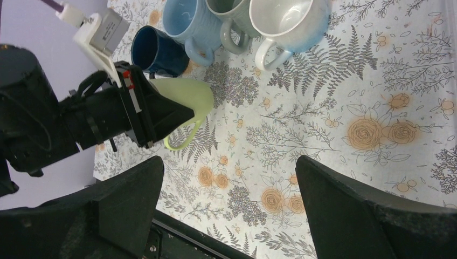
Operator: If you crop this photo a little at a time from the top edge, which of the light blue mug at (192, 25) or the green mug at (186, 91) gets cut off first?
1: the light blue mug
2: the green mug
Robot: 1
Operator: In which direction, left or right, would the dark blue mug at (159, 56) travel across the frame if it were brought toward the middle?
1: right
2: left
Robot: 1
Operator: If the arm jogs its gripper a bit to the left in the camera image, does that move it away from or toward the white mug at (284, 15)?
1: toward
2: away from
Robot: 2
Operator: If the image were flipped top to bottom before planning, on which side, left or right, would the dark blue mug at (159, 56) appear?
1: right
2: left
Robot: 2
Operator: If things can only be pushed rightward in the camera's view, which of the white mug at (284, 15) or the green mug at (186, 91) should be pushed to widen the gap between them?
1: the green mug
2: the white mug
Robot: 2
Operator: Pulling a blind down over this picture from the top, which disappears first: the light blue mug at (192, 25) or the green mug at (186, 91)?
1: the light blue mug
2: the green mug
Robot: 1
